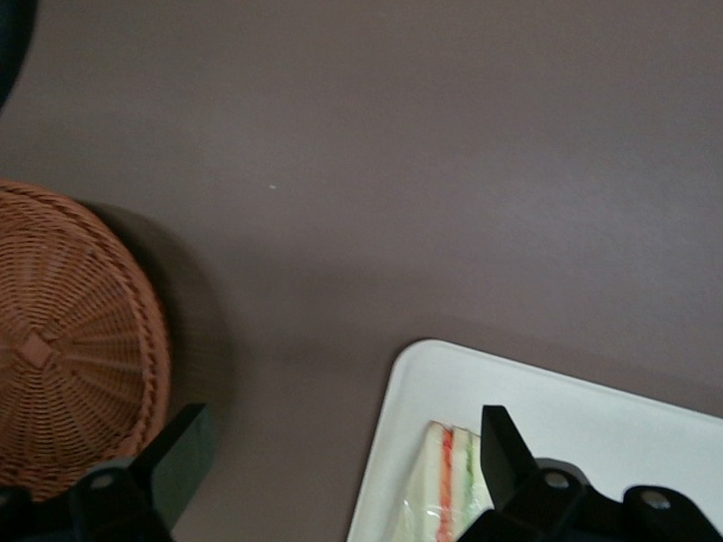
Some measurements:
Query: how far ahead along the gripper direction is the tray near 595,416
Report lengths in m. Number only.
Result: 0.185
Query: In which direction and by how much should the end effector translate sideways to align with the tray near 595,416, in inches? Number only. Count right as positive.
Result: +7.1
